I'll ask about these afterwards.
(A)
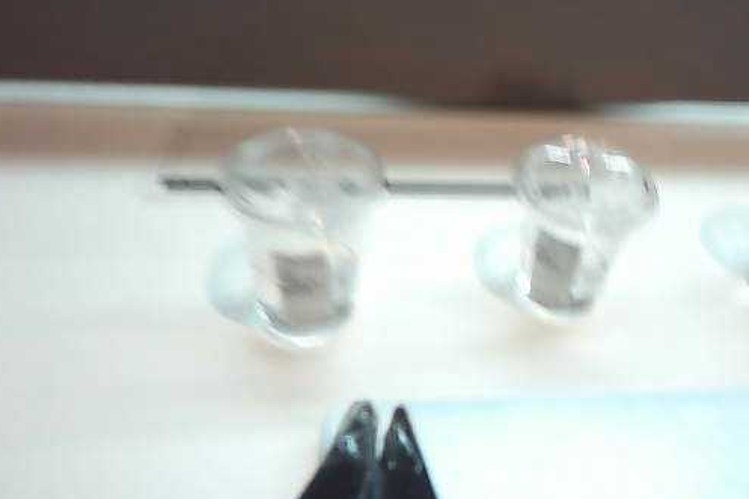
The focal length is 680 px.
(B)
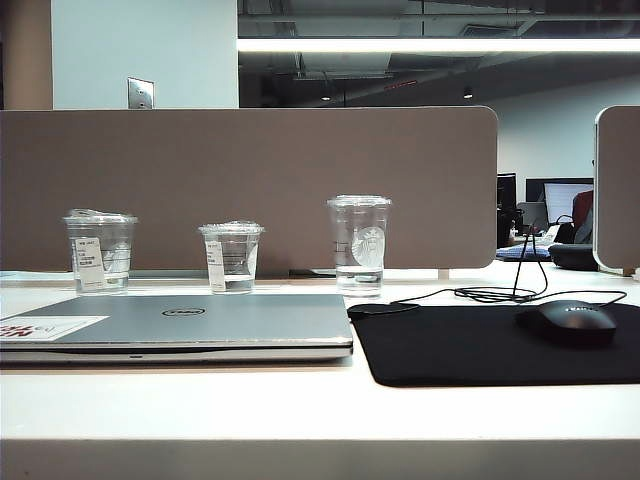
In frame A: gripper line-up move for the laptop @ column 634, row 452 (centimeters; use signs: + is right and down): +11, +26
